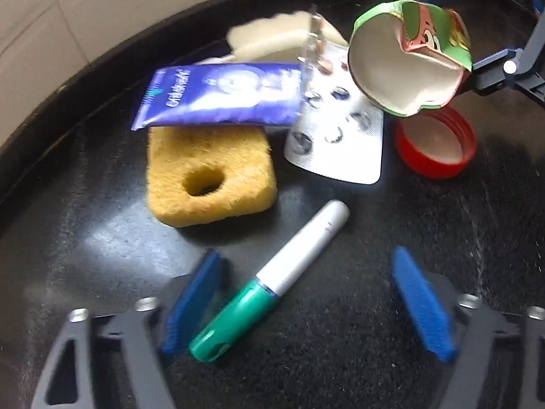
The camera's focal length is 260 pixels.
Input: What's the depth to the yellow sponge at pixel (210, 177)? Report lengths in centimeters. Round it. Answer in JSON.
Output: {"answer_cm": 12}
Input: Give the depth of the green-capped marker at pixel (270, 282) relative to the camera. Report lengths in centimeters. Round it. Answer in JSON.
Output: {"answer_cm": 11}
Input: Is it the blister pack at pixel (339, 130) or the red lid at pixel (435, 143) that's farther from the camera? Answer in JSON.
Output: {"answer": "red lid"}
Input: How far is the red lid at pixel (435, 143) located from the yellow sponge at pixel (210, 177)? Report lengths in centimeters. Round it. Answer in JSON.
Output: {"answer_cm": 13}
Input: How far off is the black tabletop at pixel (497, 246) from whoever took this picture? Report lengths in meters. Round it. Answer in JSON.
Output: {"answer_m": 0.12}
